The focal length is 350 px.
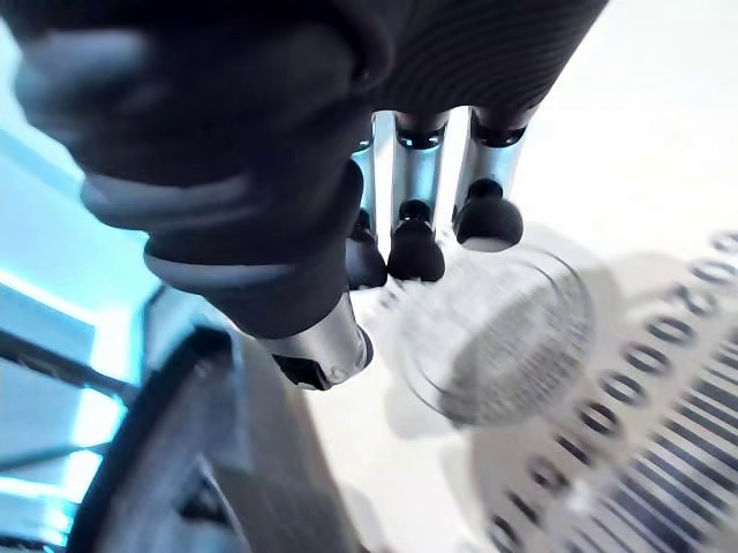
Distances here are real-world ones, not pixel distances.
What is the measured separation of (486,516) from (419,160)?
0.122m

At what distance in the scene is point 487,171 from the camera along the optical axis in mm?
125

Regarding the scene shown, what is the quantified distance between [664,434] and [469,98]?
103mm

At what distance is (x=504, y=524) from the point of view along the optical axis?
108 millimetres

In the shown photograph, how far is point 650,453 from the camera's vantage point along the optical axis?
3.71 inches

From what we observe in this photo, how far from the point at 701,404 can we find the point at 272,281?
0.380ft

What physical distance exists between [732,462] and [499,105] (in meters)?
0.106

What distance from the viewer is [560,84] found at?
0.623ft

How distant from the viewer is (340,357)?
0.102m

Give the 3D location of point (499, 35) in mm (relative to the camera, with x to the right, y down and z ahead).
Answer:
(26, -48, 66)

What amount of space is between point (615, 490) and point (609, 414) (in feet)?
0.068

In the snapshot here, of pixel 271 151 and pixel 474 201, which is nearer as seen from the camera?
pixel 271 151

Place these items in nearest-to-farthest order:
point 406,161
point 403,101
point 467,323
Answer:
point 403,101
point 406,161
point 467,323

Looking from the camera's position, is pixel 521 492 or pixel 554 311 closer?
pixel 521 492

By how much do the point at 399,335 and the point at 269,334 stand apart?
100mm

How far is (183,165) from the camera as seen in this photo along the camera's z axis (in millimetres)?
48

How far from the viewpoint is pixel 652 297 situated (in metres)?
0.113

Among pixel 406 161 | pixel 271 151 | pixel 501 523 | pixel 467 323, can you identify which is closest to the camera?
pixel 271 151

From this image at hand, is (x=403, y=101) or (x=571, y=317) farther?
(x=571, y=317)

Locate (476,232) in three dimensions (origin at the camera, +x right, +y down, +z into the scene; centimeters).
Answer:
(4.1, -2.0, 12.1)

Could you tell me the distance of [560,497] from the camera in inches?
4.02

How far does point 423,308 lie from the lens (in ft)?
0.563

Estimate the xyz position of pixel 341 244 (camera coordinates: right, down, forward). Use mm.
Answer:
(-4, -9, 71)
